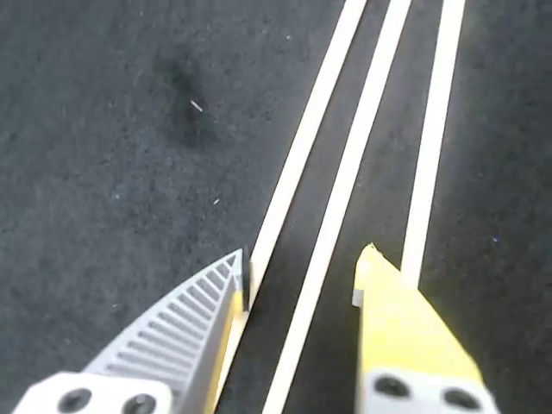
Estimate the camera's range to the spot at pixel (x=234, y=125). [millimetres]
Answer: Roughly 141mm from the viewpoint.
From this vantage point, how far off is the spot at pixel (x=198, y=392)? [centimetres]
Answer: It's about 8.5cm away.
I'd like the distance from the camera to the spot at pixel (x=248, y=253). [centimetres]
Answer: Estimated at 13.8cm.
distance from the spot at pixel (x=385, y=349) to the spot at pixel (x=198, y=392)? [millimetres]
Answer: Around 42mm.
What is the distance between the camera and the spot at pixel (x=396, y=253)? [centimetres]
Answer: The camera is 13.1cm from the spot at pixel (x=396, y=253).
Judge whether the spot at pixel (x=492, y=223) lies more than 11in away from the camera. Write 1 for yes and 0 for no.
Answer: 0
